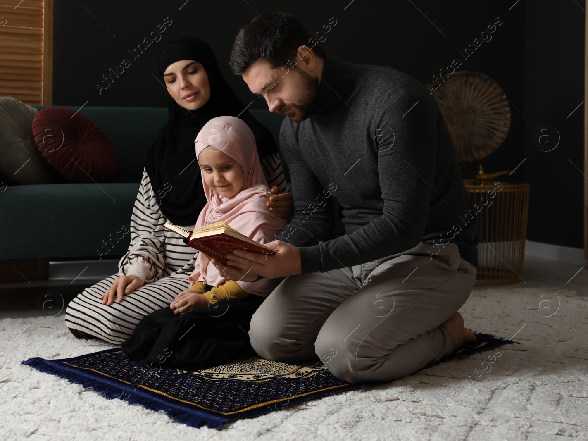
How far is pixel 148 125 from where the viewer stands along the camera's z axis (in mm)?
2966

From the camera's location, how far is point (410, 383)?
4.67ft

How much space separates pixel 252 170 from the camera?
6.11ft

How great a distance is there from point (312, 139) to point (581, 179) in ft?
8.46

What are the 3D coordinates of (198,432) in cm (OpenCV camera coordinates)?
(-19, 42, 114)

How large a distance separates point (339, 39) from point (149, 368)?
2.81 meters

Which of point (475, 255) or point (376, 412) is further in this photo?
point (475, 255)

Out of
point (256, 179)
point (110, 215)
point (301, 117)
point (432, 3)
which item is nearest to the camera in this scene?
point (301, 117)

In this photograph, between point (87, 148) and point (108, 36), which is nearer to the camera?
point (87, 148)

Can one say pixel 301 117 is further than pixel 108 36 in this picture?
No

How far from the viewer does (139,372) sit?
1.49 m

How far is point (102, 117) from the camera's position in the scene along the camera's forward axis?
2901 mm

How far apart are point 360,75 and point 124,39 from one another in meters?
2.19

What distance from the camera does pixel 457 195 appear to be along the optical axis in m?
1.55

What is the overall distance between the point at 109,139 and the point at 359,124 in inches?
70.0

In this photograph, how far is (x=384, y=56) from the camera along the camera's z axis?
12.7ft

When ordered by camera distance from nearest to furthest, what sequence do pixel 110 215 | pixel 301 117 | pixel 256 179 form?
pixel 301 117
pixel 256 179
pixel 110 215

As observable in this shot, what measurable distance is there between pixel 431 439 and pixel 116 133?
2296 millimetres

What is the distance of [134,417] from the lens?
1.21 metres

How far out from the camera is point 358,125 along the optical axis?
1477 mm

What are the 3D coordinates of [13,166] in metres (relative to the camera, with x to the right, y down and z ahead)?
(-1.14, -0.22, 2.37)

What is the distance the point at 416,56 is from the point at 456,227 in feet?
8.76

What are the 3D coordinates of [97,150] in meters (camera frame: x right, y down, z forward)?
(-0.90, -0.32, 2.66)
